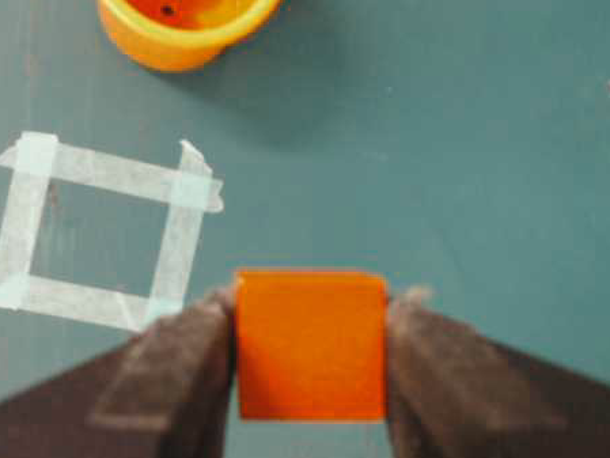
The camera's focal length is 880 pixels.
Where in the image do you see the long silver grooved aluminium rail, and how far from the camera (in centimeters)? not in the image
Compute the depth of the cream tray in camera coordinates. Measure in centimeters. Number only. not found
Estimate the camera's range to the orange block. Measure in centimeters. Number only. 14.2
